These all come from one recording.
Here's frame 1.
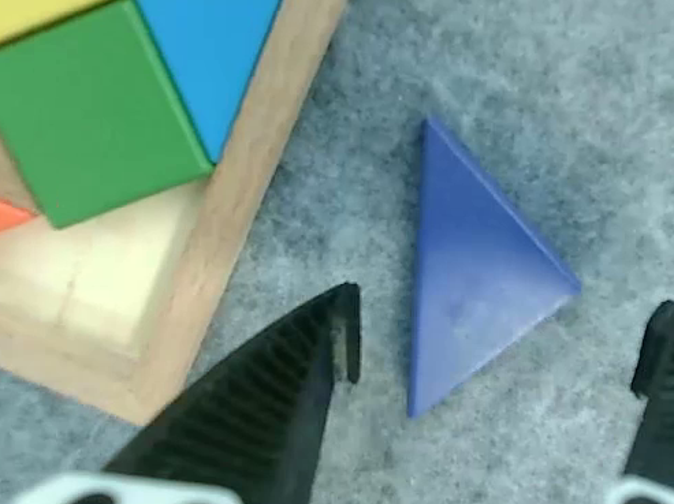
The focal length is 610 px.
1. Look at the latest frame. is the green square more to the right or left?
left
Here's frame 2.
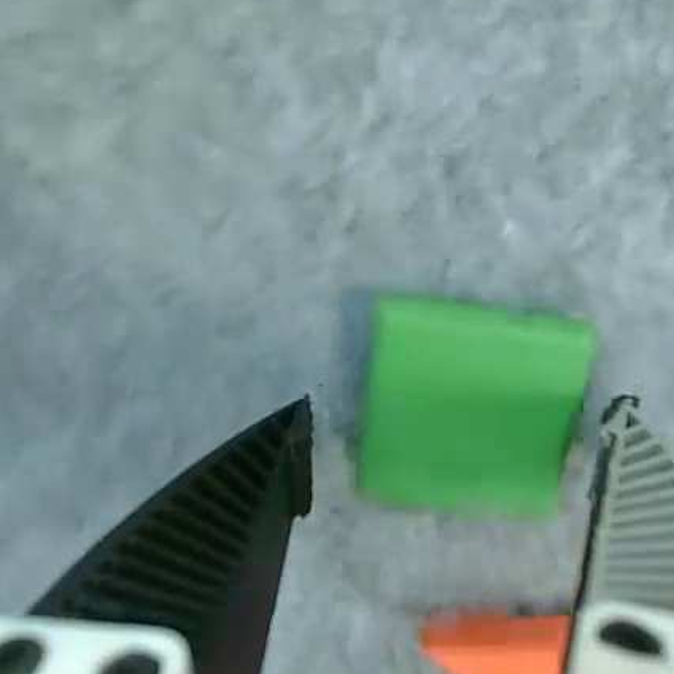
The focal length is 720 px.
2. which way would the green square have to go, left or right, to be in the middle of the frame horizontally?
left
